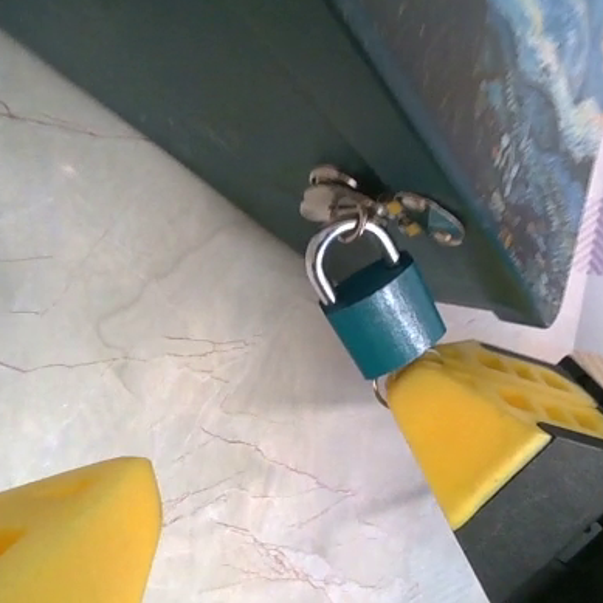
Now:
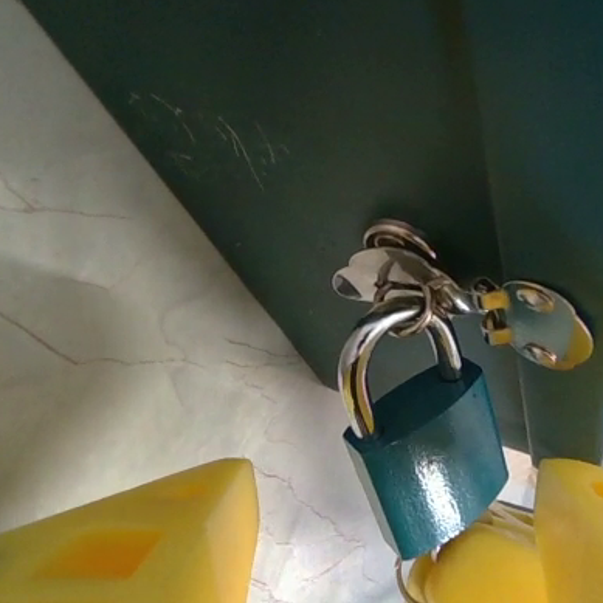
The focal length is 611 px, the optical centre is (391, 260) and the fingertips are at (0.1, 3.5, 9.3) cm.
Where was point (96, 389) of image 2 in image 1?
[40, 392]
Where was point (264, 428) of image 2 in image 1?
[219, 403]
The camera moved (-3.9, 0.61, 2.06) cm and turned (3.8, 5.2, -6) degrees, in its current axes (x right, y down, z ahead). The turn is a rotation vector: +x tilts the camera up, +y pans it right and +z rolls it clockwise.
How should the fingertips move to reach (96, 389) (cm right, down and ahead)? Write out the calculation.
Same point in image 1: (40, 392)
Lens distortion: small
Without the rotation = (40, 392) rotated by (-3.8, -5.2, 6) degrees = (-60, 401)
Shift in x = -60 − 96 = -156 px
Pixels from centre = -60 − 391 = -451 px
Depth = (focal length × move right − pixels from centre × move ahead) ÷ shift = (611 × (-3.9) − (-451) × 2.06) ÷ (-156) = (-2382.9 − (-929.06)) ÷ (-156) = -1453.84 ÷ (-156) = 9.3 cm
Right of the camera = (x − centre x) × depth ÷ focal length = (96 − 391) × 9.3 ÷ 611 = -4.5 cm
Down from the camera = (y − centre y) × depth ÷ focal length = (389 − 260) × 9.3 ÷ 611 = 2.0 cm
Offset = (right, down, depth) − fingertips = (-4.5, 2.0, 9.3) − (0.1, 3.5, 9.3) = (-4.6, -1.5, 0.0) cm
Between the fingers? maybe
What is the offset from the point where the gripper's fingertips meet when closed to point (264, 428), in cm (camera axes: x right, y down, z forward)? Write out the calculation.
Same point in image 1: (219, 403)
Lens distortion: small
Without the rotation = (219, 403) rotated by (-3.8, -5.2, 6) degrees = (137, 429)
Shift in x = 137 − 264 = -127 px
Pixels from centre = 137 − 391 = -254 px
Depth = (focal length × move right − pixels from centre × move ahead) ÷ shift = (611 × (-3.9) − (-254) × 2.06) ÷ (-127) = (-2382.9 − (-523.24)) ÷ (-127) = -1859.66 ÷ (-127) = 14.6 cm
Right of the camera = (x − centre x) × depth ÷ focal length = (264 − 391) × 14.6 ÷ 611 = -3.0 cm
Down from the camera = (y − centre y) × depth ÷ focal length = (428 − 260) × 14.6 ÷ 611 = 4.0 cm
Offset = (right, down, depth) − fingertips = (-3.0, 4.0, 14.6) − (0.1, 3.5, 9.3) = (-3.1, 0.5, 5.3) cm
Between the fingers? no
